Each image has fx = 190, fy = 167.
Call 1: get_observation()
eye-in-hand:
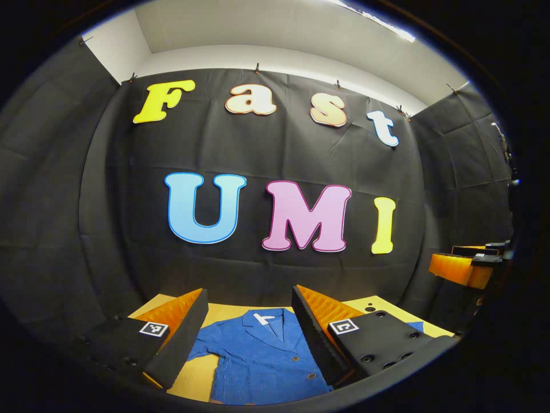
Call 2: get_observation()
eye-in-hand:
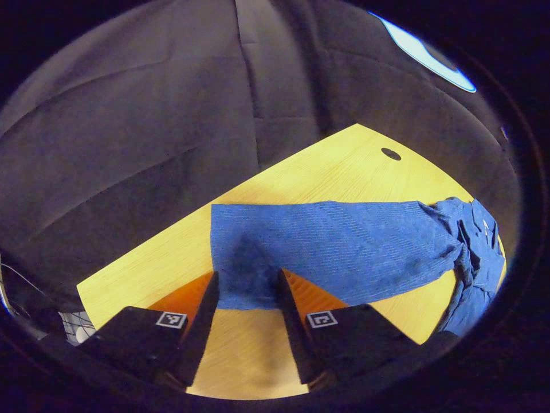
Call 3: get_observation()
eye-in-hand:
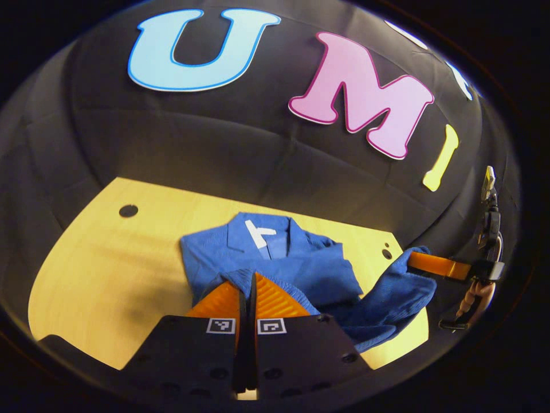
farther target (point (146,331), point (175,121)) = Point (175,121)
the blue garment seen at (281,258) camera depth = 42cm
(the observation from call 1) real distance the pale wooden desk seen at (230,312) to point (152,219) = 59cm
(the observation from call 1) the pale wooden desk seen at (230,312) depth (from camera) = 66cm
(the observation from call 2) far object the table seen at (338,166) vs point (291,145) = Point (291,145)
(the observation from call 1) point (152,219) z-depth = 68cm
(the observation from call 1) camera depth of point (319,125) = 76cm
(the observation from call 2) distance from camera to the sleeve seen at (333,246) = 18cm
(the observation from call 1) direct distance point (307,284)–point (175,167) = 84cm
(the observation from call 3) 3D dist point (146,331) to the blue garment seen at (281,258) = 34cm
